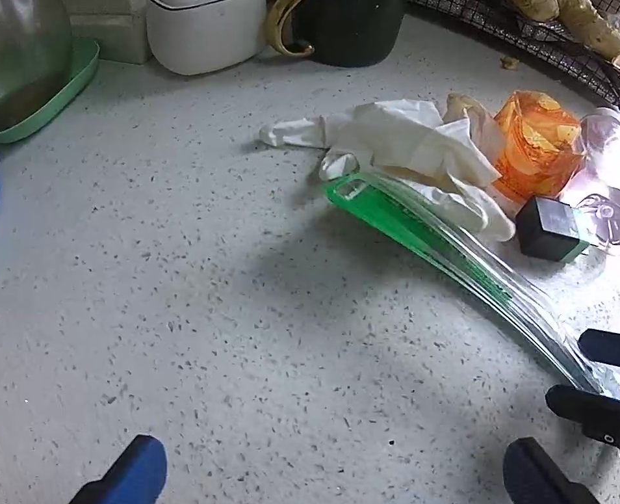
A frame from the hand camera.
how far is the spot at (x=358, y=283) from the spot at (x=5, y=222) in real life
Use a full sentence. The 3D distance between the spot at (x=5, y=222) and the spot at (x=358, y=283) comes to 240 mm.
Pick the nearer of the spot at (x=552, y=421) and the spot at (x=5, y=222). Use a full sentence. Between the spot at (x=552, y=421) and the spot at (x=5, y=222), the one more in the foreground is the spot at (x=552, y=421).
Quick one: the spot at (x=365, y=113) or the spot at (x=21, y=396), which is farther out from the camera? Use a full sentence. Of the spot at (x=21, y=396) and the spot at (x=365, y=113), the camera is farther from the spot at (x=365, y=113).
